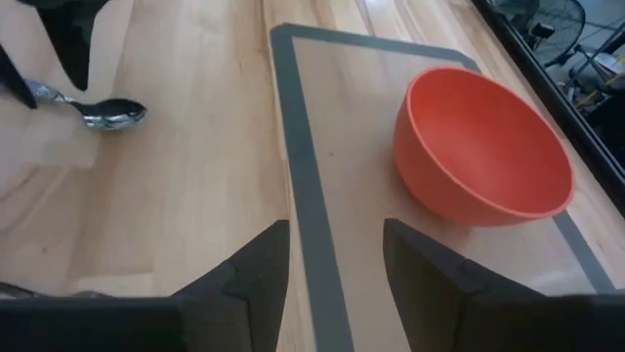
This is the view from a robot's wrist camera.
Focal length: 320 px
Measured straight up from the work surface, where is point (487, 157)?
2.3 cm.
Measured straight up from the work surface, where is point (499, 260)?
0.0 cm.
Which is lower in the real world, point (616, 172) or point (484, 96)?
Point (616, 172).
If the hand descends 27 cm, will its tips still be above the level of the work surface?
Nope.
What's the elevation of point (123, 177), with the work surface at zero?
0.0 cm.
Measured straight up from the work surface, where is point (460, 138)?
2.0 cm.
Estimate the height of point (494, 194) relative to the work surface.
1.7 cm.
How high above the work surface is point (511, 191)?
2.9 cm.
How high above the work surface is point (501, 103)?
6.2 cm.
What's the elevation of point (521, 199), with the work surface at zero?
3.6 cm.
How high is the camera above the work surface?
21.9 cm.
